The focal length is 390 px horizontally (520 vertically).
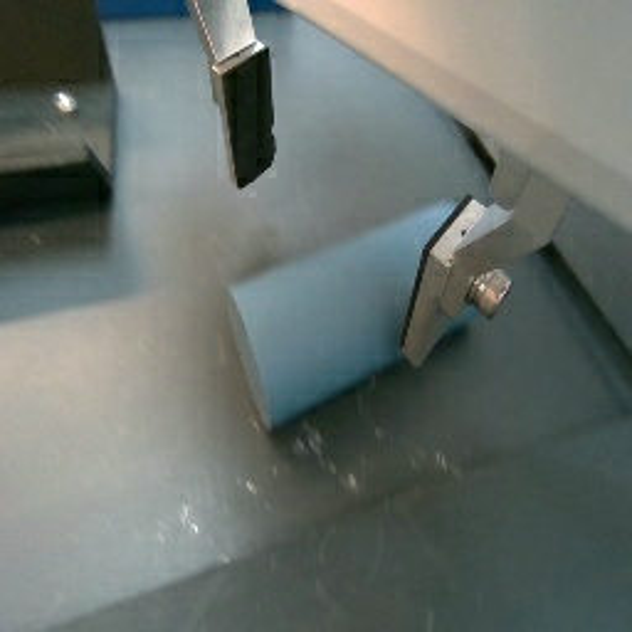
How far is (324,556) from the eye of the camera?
0.102 metres

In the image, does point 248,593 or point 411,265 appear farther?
point 411,265

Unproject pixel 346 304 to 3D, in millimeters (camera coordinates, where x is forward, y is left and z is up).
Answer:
(133, -13, 3)

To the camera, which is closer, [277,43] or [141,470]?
[141,470]

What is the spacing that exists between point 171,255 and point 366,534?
124 mm

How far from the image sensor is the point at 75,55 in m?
0.214

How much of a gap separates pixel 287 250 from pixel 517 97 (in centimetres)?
12.7

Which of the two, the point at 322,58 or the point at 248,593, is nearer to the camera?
the point at 248,593

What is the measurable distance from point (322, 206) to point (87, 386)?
0.402 feet

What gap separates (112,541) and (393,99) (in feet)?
0.790

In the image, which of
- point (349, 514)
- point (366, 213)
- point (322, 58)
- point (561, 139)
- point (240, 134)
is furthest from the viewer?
point (322, 58)

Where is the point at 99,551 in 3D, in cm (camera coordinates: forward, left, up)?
(11.6, 6.4, -5.4)

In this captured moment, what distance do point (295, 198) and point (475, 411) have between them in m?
0.115

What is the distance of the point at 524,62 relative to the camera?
0.061 metres

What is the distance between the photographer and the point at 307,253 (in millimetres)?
182

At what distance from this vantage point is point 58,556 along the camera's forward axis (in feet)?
0.376

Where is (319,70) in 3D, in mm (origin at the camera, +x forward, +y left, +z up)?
(266, -8, 128)

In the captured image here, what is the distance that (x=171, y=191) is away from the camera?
19.6cm

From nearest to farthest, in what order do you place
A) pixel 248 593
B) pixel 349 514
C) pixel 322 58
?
1. pixel 248 593
2. pixel 349 514
3. pixel 322 58

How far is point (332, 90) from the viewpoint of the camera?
25.5 centimetres

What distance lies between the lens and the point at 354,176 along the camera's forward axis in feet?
0.698

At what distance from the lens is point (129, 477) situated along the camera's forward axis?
0.417 ft
